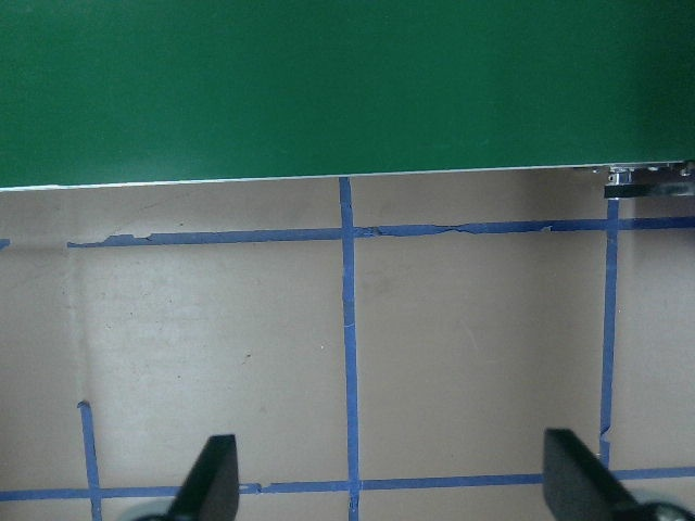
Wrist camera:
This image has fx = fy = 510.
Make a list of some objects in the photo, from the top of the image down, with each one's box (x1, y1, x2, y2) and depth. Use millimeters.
green board: [0, 0, 695, 187]; 366 mm
black metal bracket: [604, 161, 695, 199]; 393 mm

